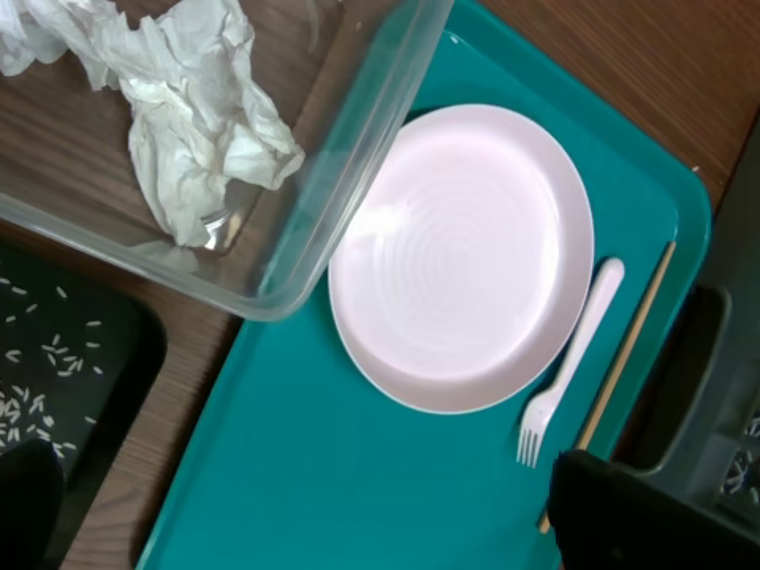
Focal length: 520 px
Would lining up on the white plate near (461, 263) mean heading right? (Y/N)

Y

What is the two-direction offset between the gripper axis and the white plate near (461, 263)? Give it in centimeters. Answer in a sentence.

In gripper coordinates, pointing the fingers straight at the white plate near (461, 263) calls for a shift of 9.8cm to the right and 5.9cm down.

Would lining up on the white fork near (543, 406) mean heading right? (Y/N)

Y

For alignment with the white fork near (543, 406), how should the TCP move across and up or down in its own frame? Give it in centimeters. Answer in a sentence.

In the end effector's frame, pointing the fingers straight at the white fork near (543, 406) calls for a shift of 16.8cm to the right and 16.3cm down.

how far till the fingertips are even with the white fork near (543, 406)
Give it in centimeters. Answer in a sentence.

Projected onto the approach axis, the distance from the fingertips to the white fork near (543, 406) comes to 21.8cm.

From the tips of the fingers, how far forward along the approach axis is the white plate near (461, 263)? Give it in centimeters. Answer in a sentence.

Along where the gripper points, the separation between its tips and the white plate near (461, 263) is 23.0cm.

